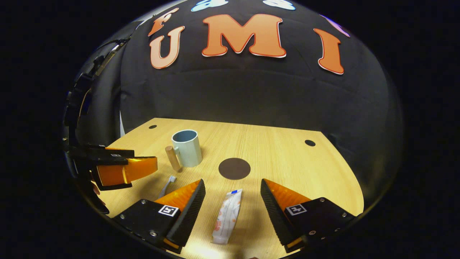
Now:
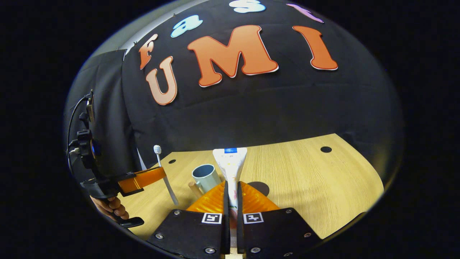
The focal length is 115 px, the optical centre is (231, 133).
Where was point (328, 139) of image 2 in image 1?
[313, 135]
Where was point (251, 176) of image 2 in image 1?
[233, 151]
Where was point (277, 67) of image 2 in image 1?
[284, 55]
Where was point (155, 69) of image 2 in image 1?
[162, 36]
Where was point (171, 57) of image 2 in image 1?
[183, 26]
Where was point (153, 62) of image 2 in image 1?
[164, 30]
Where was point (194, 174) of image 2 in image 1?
[174, 138]
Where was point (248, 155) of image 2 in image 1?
[233, 129]
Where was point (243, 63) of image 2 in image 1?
[253, 43]
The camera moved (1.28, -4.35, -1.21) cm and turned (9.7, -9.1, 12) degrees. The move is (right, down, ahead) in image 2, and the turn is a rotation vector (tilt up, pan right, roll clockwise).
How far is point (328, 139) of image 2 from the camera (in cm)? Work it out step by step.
Match in image 1: (313, 135)
Lens distortion: too large to triangulate
Depth by eye ≈ 39.2 cm
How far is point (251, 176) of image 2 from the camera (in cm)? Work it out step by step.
Match in image 1: (233, 151)
Lens distortion: too large to triangulate
Depth by eye ≈ 35.1 cm
